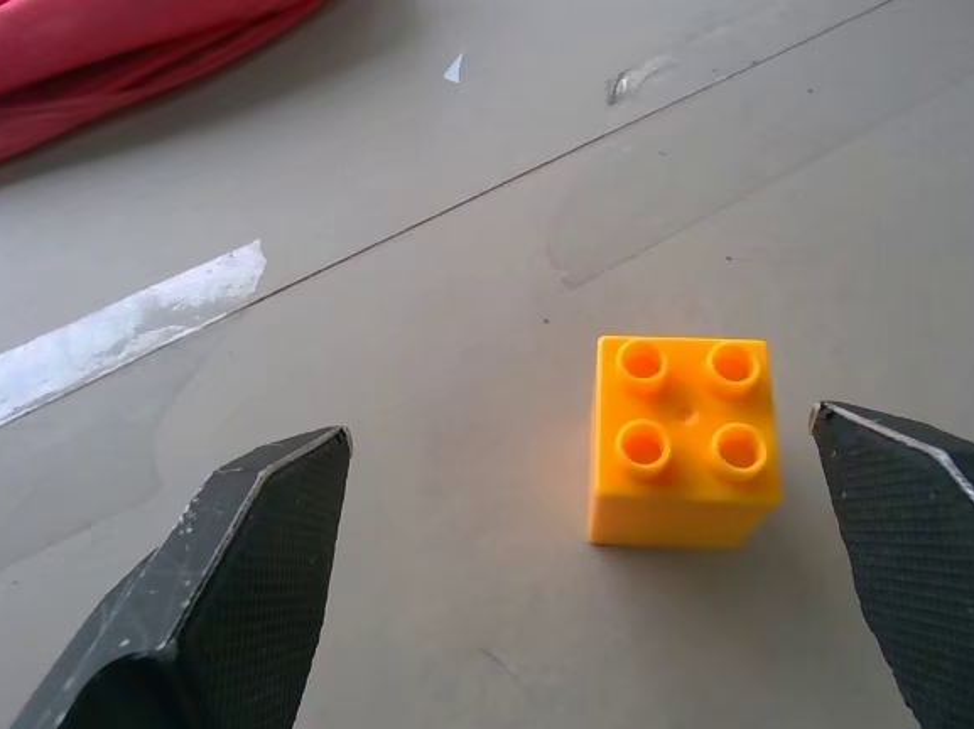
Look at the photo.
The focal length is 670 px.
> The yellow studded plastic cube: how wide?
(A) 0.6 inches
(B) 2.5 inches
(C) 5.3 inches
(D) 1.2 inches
(D) 1.2 inches
